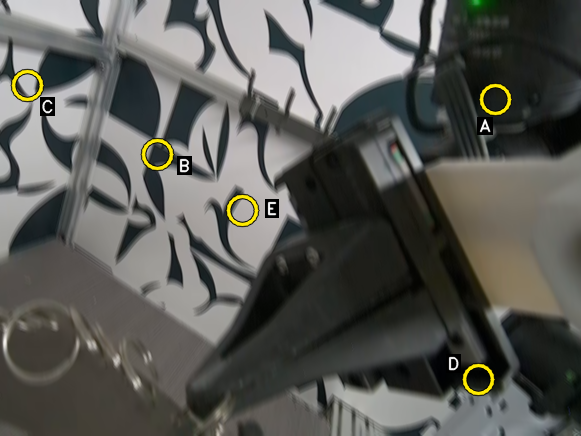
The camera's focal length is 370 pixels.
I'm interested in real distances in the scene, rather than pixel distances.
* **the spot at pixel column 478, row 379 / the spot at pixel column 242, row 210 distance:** 639 mm
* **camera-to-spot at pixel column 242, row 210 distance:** 757 mm
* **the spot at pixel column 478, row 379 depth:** 145 mm
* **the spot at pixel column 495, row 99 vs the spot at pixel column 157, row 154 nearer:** the spot at pixel column 495, row 99
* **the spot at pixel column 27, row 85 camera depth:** 577 mm
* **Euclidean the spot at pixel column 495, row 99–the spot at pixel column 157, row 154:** 709 mm
